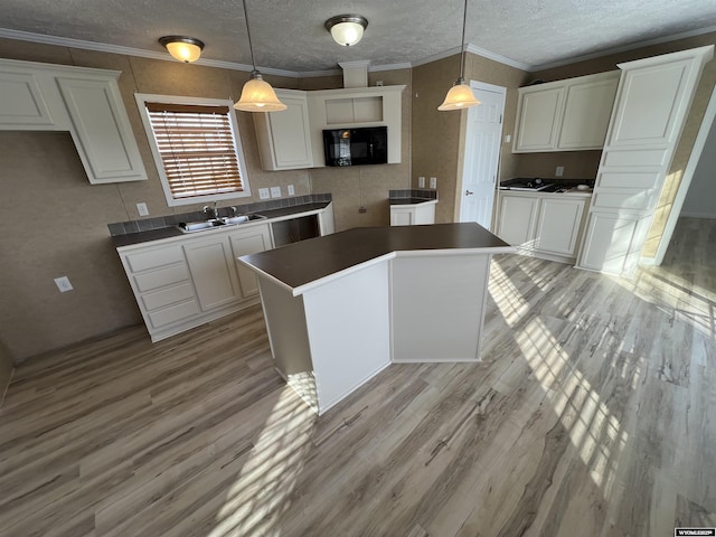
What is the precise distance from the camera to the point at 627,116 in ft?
9.70

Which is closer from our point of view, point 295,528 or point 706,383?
point 295,528

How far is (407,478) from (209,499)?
3.14ft

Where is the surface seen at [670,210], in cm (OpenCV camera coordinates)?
(350, -65, 326)

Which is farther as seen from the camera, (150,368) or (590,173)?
(590,173)

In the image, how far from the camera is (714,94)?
2850mm

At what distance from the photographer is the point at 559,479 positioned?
1381 millimetres

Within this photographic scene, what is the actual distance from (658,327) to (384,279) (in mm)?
2407

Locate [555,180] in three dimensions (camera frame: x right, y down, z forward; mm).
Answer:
(2778, -1236, 4094)

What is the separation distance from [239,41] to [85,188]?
6.02 ft

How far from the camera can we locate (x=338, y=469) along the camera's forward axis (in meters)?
1.49

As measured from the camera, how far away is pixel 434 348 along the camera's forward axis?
215 cm

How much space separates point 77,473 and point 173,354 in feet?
3.24

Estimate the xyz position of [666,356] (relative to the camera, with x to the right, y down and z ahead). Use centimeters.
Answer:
(222, 63, 210)

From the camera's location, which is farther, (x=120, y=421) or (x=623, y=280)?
(x=623, y=280)

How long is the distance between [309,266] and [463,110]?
8.84ft

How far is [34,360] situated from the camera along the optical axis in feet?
8.09

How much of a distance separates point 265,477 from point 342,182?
325 cm

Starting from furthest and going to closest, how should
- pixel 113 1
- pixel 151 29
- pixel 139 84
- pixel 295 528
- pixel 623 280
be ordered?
pixel 623 280
pixel 139 84
pixel 151 29
pixel 113 1
pixel 295 528

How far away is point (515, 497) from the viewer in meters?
1.32

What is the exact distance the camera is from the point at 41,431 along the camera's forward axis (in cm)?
180

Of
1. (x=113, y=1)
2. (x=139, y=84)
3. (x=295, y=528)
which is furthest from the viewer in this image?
(x=139, y=84)

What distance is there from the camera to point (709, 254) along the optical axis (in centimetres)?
373
